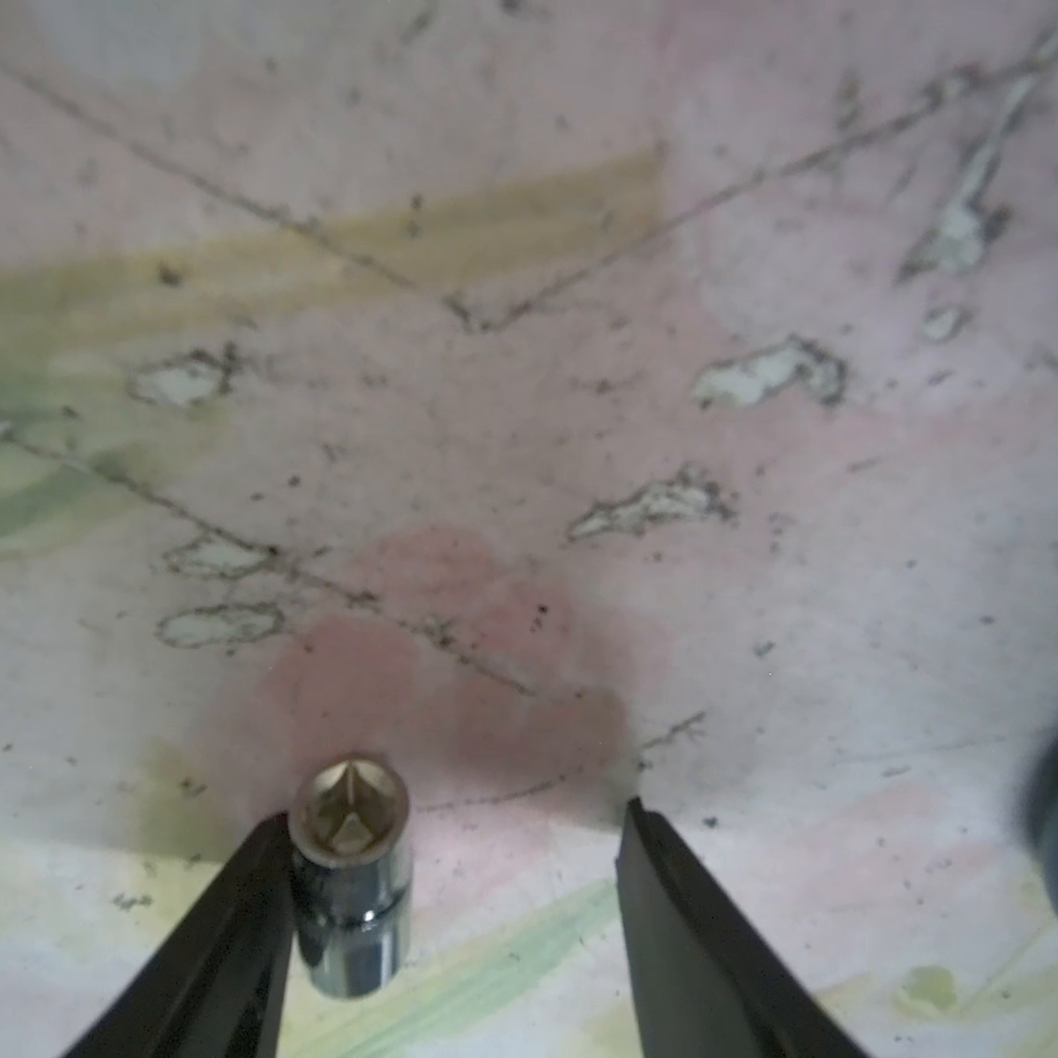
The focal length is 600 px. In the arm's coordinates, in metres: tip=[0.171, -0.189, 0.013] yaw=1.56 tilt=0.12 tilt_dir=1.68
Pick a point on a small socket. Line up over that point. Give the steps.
Small socket: at (352, 865)
Spot straight below the gripper: (458, 827)
Error right in the image ≈ -0.016 m
Error up in the image ≈ 0.011 m (measured parallel to the ground, though from here the point appears below the landing spot)
Image right, in the arm's axes = (cos(yaw), sin(yaw)) = (cos(1.56), sin(1.56)) = (0.011, 1.000)
Image up, in the arm's axes = (-sin(yaw), cos(yaw)) = (-1.000, 0.011)
Move = error right × image right + error up × image up = -0.016 × (0.011, 1.000) + 0.011 × (-1.000, 0.011) = (-0.011, -0.016) m
Goal = tip + move = (0.171, -0.189) + (-0.011, -0.016) = (0.160, -0.205) m
Distance to move = √((-0.011)² + (-0.016)²) = 0.019 m
Lined up already (within 0.02 m)? 0.019 < 0.02, so yes
